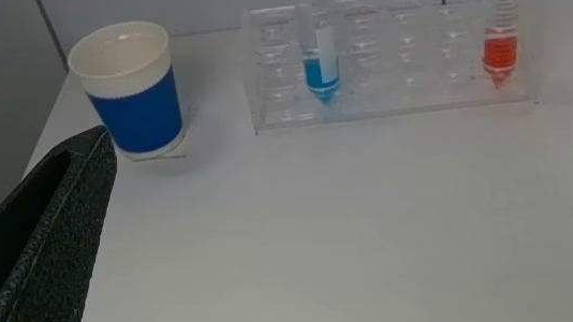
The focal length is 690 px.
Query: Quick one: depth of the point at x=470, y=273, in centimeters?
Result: around 43.7 centimeters
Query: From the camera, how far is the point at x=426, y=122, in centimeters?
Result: around 55.5 centimeters
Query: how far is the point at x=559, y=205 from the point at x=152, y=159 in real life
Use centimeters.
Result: around 32.2 centimeters
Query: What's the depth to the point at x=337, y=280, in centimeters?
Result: around 45.3 centimeters
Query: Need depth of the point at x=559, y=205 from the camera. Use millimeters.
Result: around 464 millimeters
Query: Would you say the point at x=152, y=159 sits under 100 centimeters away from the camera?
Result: yes
